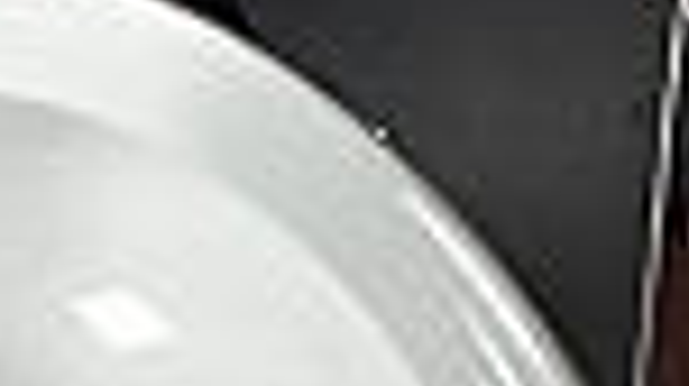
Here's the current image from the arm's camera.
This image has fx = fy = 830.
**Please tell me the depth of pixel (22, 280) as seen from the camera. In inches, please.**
about 7.6 in

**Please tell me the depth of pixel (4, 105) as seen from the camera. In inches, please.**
about 6.6 in

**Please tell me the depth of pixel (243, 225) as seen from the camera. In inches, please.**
about 7.0 in

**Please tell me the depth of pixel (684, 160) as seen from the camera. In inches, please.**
about 15.7 in

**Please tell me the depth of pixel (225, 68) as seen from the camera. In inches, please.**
about 5.9 in

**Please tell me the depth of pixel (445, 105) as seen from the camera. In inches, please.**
about 17.4 in

